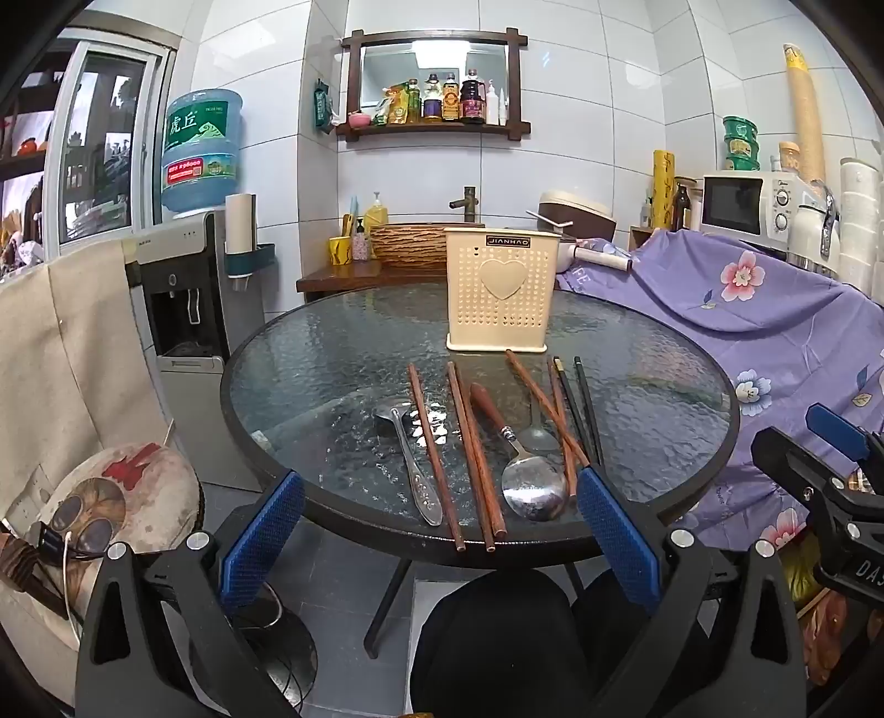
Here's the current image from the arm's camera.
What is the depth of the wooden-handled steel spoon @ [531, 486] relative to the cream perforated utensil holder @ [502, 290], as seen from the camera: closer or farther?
closer
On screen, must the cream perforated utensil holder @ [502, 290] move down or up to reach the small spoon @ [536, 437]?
down
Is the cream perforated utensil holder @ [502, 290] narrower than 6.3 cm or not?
no
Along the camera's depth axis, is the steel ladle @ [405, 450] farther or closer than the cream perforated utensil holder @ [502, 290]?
closer
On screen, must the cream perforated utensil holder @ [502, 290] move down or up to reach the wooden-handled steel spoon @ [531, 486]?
down
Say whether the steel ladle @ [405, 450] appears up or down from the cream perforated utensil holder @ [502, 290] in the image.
down
